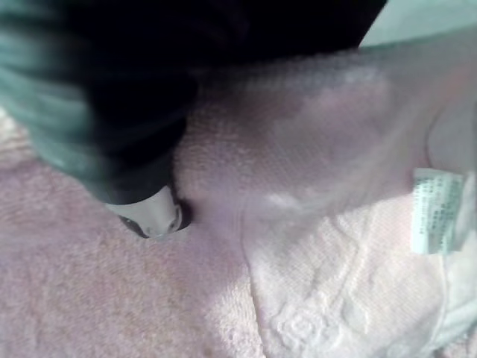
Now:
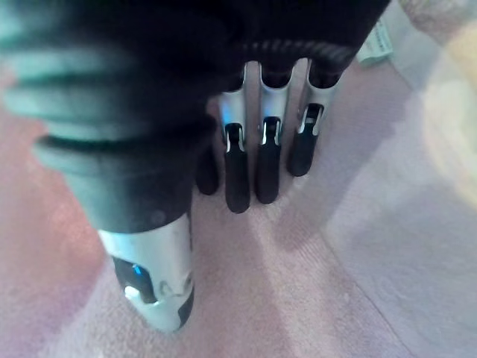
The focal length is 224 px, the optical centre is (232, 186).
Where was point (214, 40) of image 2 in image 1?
on the gripper
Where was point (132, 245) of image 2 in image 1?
moved
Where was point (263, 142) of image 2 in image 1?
moved
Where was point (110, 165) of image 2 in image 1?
moved
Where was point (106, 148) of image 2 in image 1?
on the gripper
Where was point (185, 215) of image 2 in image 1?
on the gripper
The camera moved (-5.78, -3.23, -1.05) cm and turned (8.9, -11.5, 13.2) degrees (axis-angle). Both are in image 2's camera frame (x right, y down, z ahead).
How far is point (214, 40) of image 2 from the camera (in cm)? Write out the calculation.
Match in image 1: it moves with the camera, so can't triangulate
Depth ≈ 5.1 cm
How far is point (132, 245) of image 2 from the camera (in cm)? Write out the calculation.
Match in image 1: it moved, so can't triangulate
Depth ≈ 6.7 cm
